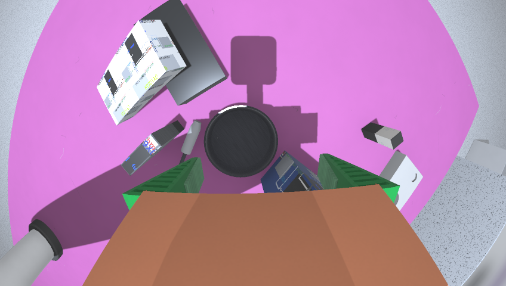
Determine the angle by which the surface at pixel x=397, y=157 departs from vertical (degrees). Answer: 0 deg
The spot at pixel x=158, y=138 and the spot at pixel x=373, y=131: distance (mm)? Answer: 208 millimetres
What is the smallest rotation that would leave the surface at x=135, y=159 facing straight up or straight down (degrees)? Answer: 0 deg
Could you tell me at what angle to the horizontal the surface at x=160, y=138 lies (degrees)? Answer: 90 deg
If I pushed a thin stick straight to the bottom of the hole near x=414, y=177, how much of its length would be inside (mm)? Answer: 3 millimetres
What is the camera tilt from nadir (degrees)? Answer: 15 deg
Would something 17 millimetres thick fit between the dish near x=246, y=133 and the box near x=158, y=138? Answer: yes
